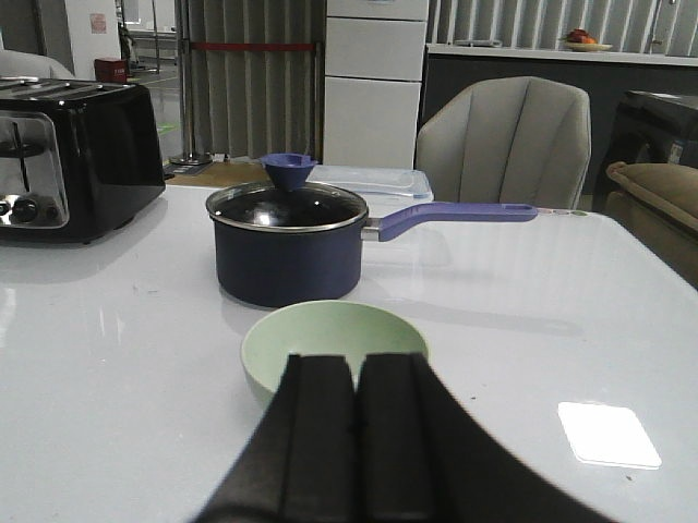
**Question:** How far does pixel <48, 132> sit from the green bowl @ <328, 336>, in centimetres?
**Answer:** Roughly 41.1 cm.

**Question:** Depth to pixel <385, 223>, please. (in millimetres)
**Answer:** Depth: 589 mm.

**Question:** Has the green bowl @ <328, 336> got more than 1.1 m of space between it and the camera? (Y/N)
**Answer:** N

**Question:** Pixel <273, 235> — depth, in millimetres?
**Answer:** The depth is 508 mm.

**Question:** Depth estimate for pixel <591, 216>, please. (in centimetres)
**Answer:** I'd say 89.6 cm.

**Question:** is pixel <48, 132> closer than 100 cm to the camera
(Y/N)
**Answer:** Y

